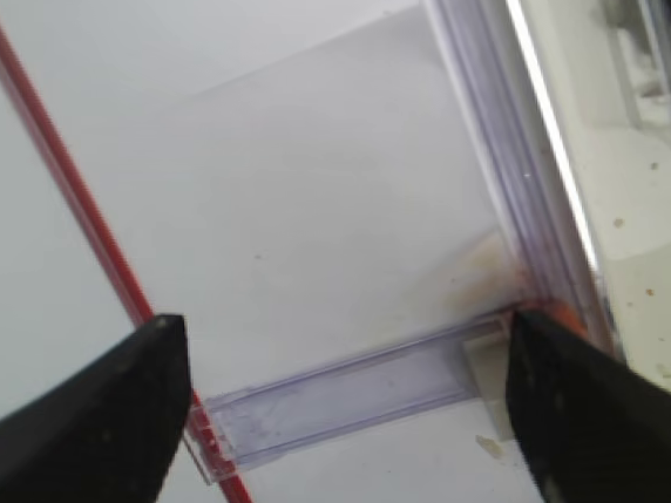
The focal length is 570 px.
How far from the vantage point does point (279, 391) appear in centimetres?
26.5

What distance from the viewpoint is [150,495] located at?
0.104 metres

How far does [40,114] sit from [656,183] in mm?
240

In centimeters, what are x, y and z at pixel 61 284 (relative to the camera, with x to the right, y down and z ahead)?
(-11.9, 1.4, 25.4)

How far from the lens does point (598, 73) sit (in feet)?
0.671

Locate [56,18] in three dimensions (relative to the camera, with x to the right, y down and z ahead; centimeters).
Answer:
(-10.4, -8.7, 21.4)

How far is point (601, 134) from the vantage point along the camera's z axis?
21.2 centimetres

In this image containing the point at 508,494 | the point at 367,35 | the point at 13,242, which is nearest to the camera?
the point at 367,35

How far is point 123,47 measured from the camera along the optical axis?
0.216 m

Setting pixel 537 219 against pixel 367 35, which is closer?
pixel 367 35

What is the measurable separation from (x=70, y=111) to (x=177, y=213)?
5.6cm

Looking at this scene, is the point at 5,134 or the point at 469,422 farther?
the point at 469,422

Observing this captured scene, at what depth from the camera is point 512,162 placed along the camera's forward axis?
221mm

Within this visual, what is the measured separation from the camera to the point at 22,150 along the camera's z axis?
0.767 feet

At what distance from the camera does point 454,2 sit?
0.202m

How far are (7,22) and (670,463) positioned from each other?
0.246 meters

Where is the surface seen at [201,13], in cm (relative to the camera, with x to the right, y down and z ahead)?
(-5.0, -8.8, 21.0)

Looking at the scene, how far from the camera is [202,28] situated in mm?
211

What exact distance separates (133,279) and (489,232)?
5.98 inches

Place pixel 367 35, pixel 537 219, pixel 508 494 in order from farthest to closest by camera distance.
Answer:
pixel 508 494
pixel 537 219
pixel 367 35

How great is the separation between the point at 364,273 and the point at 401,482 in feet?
0.352

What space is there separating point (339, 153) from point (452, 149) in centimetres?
4.4

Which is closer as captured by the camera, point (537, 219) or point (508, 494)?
point (537, 219)
